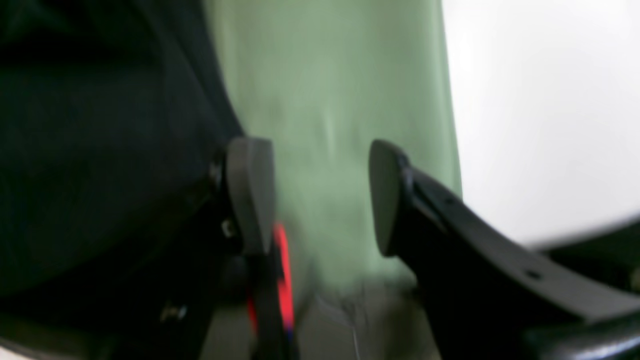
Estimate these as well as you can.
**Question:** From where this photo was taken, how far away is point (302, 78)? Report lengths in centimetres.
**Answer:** I'd say 19.1 centimetres.

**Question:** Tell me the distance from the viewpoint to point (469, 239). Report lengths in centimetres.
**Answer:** Depth: 6.3 centimetres.

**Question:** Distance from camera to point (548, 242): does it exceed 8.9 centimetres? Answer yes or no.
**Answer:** Yes

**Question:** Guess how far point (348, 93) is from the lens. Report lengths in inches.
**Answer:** About 7.7 inches from the camera.

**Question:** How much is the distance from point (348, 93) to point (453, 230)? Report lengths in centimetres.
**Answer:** I'd say 15.0 centimetres.

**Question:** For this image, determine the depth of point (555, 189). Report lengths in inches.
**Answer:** The camera is 8.7 inches from point (555, 189).

